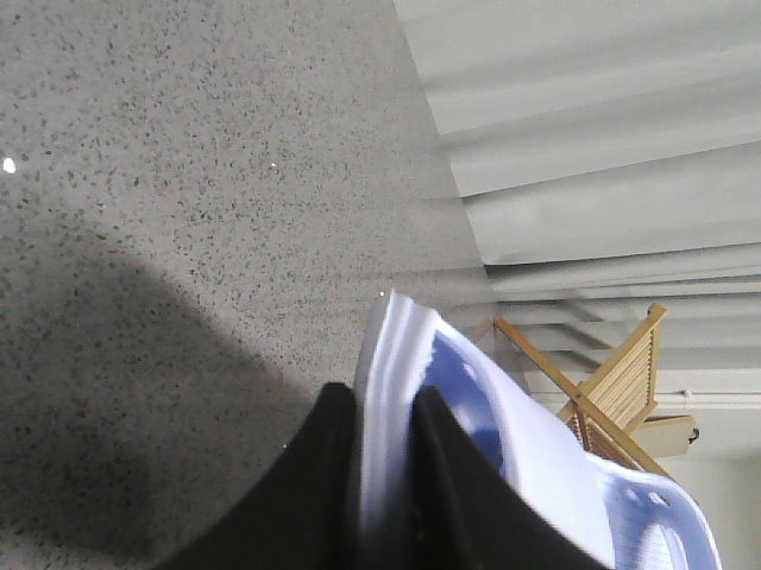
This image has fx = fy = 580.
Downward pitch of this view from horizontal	20°
